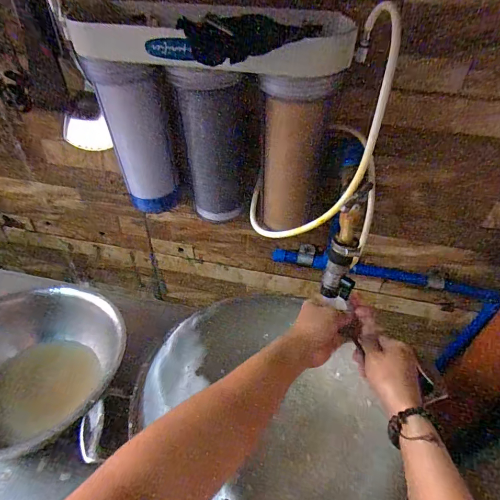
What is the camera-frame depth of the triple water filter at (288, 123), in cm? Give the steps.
Edge pixels: (68, 33), (356, 33)
Real span across the view ≈ 40.2 cm
Span in pixels = 356 - 68 = 288 px
Focal length ≈ 360 px
Distance from the camera = focal length * real span / span in pixels = 360 * 40.2 / 288 = 50.3 cm
